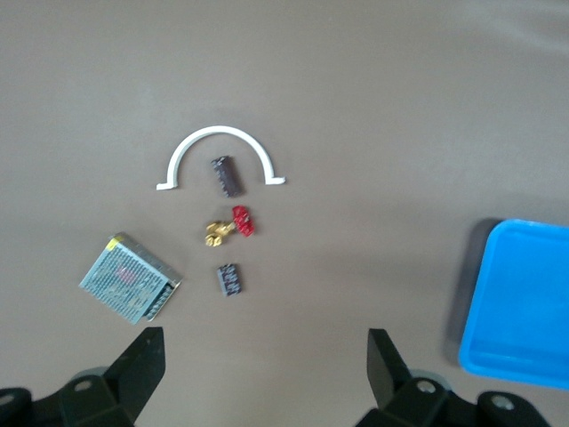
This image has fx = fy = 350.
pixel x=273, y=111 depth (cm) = 54
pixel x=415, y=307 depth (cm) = 58
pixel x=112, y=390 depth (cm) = 11
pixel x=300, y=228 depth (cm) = 57
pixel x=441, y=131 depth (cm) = 54
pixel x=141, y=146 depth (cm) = 55
